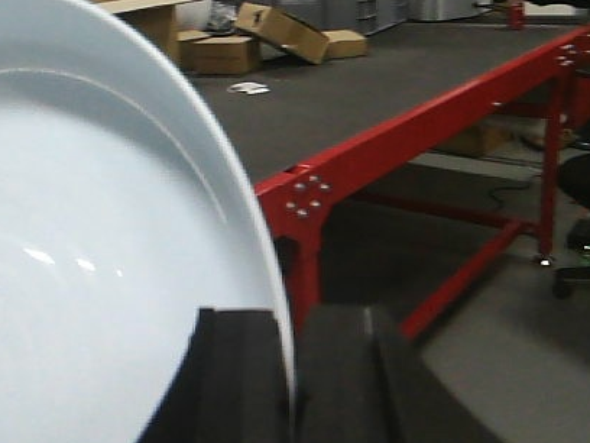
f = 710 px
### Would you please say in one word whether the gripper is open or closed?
Closed

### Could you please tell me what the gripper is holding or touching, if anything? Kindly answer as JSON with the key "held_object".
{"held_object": "white plate or bowl"}

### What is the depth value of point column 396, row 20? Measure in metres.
2.62 m from the camera.

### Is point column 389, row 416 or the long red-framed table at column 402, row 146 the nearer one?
Pretty sure it's point column 389, row 416.

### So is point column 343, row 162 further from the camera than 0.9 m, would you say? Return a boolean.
true

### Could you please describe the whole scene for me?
A smooth, white, rounded dish fills the left side of the view, with the dark gripper fingers at the bottom by its rim. Behind it is a long table with a dark top and a bright red frame, with cardboard boxes near its far end. The floor is grey, and part of what looks like a wheeled chair is visible at the right edge.

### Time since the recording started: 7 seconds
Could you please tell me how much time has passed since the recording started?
7 seconds

